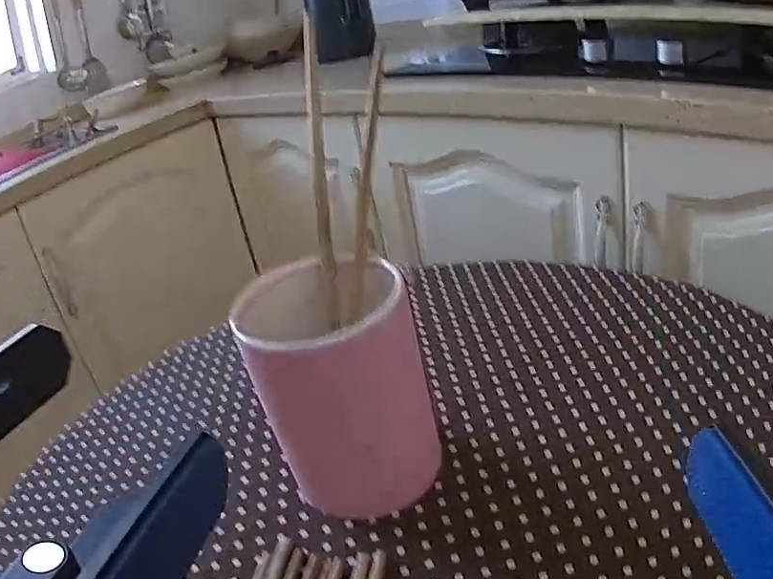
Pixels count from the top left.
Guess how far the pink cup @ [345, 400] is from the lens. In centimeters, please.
24.2
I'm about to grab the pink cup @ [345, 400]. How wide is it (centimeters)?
7.6
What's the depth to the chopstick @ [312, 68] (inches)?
11.8
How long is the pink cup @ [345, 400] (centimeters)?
13.5
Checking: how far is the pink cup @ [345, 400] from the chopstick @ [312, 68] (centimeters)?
17.7
